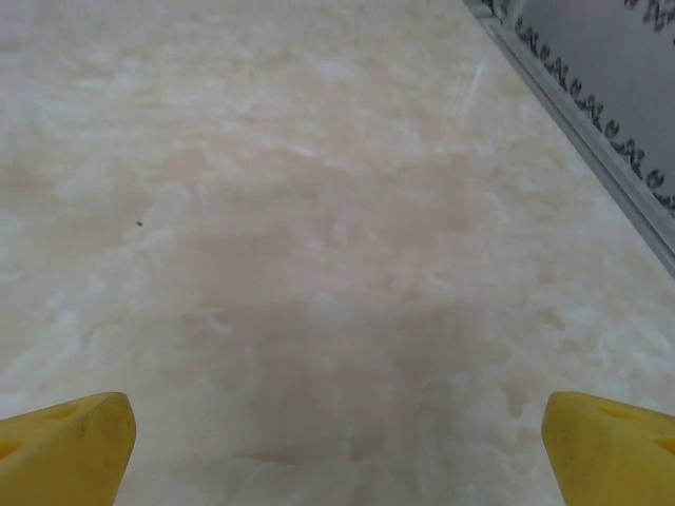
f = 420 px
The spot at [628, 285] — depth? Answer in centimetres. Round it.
22 centimetres
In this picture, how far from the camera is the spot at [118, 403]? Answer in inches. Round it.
4 inches
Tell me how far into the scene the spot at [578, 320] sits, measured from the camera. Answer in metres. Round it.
0.20 metres
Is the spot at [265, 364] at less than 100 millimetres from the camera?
No
